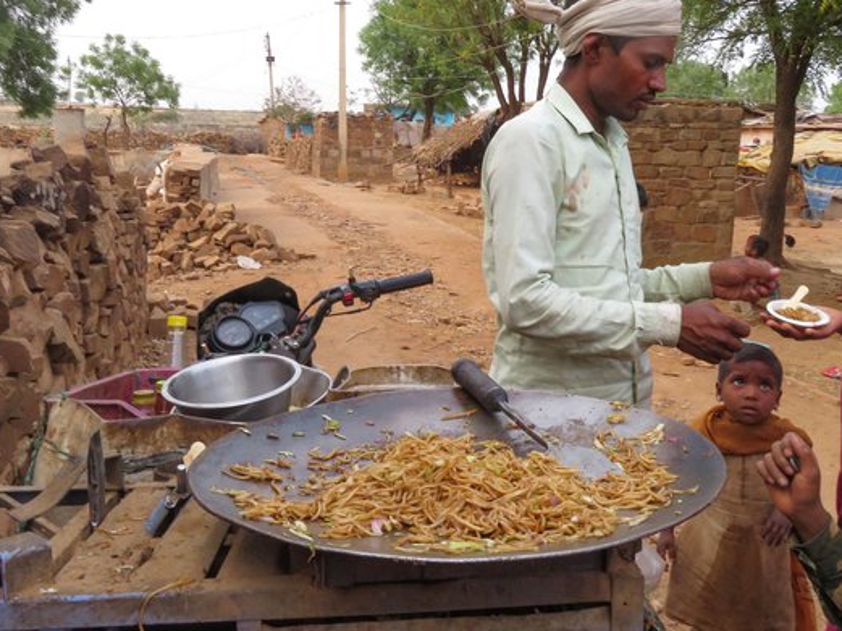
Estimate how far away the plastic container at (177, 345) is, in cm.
412.7
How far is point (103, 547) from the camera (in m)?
1.734
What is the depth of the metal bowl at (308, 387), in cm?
343.6
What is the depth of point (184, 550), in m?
1.724
